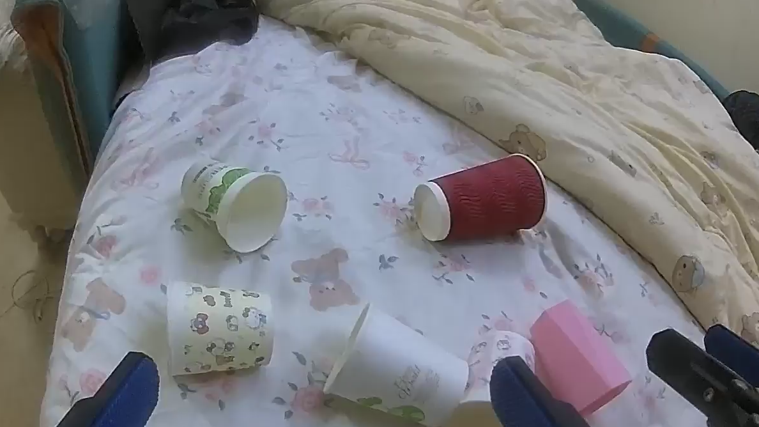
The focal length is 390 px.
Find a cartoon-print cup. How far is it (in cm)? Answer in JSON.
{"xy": [218, 330], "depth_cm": 24.0}
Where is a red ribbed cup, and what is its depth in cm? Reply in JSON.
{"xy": [487, 200], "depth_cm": 36.5}
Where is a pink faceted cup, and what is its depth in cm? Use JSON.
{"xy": [579, 357], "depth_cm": 26.1}
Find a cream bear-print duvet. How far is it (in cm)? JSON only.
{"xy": [609, 91], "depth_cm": 62.8}
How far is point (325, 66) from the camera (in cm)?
61.7
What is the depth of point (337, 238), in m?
0.377
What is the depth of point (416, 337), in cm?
25.2
